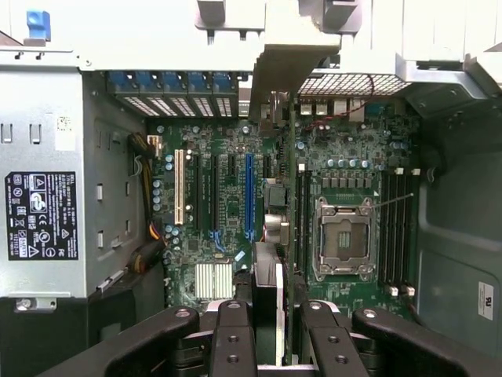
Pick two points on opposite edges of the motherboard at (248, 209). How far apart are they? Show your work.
Physical span ≈ 31.4 cm
Edge pixels: (154, 211), (416, 208)
Span in the image = √((416 - 154)² + (211 - 208)²) = 262 px
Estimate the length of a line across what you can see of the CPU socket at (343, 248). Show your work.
Physical span ≈ 8.3 cm
Edge pixels: (343, 205), (343, 274)
Span in the image = 274 - 205 = 69 px
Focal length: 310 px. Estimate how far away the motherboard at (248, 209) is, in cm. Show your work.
Distance = focal length × physical span / span in the image = 310 × 31.4 / 262 = 37.2 cm
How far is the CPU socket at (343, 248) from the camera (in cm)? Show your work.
Distance = focal length × physical span / span in the image = 310 × 8.3 / 69 = 37.3 cm
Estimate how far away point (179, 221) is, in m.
0.352
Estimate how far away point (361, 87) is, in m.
0.301
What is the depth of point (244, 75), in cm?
25.4
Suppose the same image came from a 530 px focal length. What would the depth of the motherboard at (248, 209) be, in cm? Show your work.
Distance = focal length × physical span / span in the image = 530 × 31.4 / 262 = 63.5 cm
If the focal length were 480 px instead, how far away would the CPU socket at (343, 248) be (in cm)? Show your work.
Distance = focal length × physical span / span in the image = 480 × 8.3 / 69 = 57.7 cm
